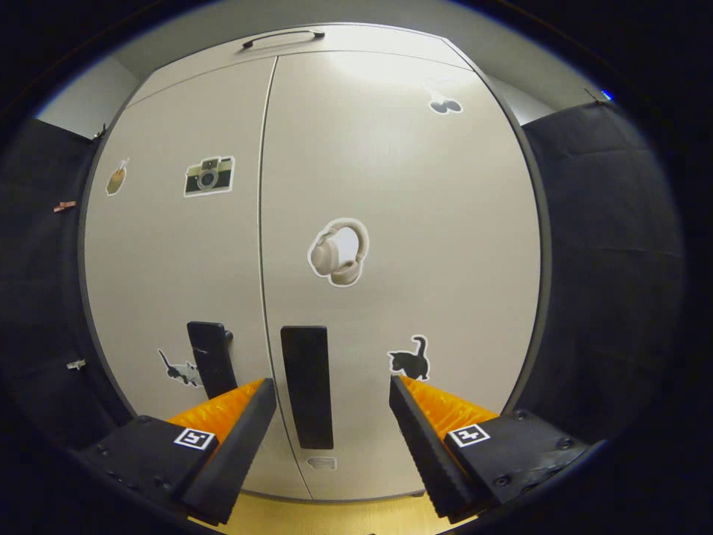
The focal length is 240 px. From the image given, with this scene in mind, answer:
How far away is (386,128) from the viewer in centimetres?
16.8

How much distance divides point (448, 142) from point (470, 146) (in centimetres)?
2.4

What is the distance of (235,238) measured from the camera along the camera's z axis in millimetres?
164

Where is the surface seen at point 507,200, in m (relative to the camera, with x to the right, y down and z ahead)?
(0.141, -0.070, 0.179)

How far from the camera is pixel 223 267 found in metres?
0.164

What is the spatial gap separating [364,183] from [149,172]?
0.212 metres

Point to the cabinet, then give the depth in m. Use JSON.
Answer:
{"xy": [522, 223], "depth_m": 0.182}

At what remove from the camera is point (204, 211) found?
16.0cm

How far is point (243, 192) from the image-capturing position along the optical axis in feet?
0.532

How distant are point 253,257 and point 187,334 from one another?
4.16 inches

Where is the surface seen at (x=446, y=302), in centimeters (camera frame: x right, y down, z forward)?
(7.4, 3.1, 18.1)

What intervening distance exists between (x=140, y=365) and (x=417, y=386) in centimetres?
28.8

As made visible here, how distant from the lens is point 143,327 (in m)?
0.159

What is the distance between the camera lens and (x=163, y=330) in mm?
162

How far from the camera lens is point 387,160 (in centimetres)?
17.0
